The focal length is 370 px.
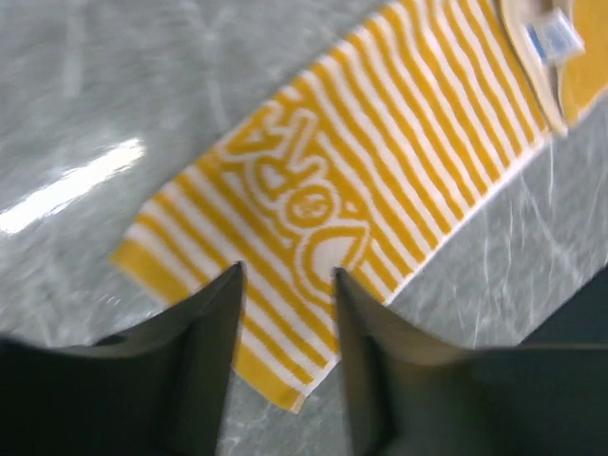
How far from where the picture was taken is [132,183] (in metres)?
0.223

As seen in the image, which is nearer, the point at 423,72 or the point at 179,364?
the point at 179,364

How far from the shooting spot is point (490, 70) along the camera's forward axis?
0.290 metres

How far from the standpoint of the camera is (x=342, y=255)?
0.266 meters

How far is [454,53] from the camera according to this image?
0.908 ft

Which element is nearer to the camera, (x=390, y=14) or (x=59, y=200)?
(x=59, y=200)

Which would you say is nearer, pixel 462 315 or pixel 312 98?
pixel 312 98

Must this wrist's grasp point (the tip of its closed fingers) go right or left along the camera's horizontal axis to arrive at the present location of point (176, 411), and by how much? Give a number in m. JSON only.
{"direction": "left", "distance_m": 0.018}

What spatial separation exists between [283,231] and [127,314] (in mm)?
112

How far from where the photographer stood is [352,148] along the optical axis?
25.8cm

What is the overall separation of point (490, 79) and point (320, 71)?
148 mm

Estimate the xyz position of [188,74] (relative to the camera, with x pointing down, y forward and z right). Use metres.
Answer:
(-0.095, 0.225, -0.070)

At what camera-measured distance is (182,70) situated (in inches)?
8.83

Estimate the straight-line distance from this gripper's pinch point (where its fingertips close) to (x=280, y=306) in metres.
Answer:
0.113

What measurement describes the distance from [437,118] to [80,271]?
265 millimetres

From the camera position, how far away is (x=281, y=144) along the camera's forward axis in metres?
0.240

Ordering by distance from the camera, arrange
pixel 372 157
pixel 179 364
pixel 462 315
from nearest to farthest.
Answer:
pixel 179 364 < pixel 372 157 < pixel 462 315

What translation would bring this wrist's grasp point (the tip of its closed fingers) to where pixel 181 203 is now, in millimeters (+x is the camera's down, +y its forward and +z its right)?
(-34, 75, -67)

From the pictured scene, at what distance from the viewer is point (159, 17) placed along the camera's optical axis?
21.6 cm

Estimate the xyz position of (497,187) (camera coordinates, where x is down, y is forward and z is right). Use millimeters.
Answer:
(-36, 307, 162)

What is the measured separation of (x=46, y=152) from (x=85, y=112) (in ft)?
0.102

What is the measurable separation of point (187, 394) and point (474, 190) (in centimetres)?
28.5

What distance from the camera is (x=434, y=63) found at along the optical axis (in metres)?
0.272

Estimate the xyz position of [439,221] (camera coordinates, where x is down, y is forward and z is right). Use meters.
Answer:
(-0.007, 0.292, 0.108)

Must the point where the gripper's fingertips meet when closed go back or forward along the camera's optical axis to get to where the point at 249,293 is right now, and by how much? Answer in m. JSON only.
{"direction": "forward", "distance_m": 0.098}

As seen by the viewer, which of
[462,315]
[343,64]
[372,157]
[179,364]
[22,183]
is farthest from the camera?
[462,315]

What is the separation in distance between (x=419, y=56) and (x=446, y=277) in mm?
177
